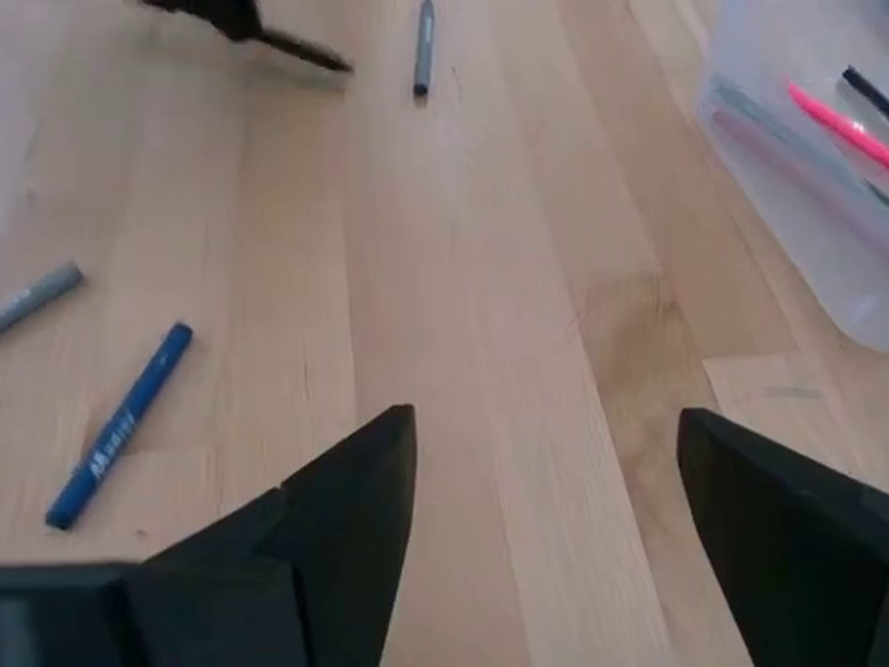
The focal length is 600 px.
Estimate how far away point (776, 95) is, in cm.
29.2
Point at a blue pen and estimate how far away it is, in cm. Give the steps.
Position in the image: (87, 478)
Edge pixels: (54, 526), (188, 326)
Span in the image = sqrt((188 - 54)**2 + (526 - 326)**2) = 241 px
Actual span ~ 7.8 cm
Distance from the camera = focal length * actual span / span in the image = 600 * 7.8 / 241 = 19.4 cm
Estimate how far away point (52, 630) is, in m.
0.034
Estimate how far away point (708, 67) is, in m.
0.339
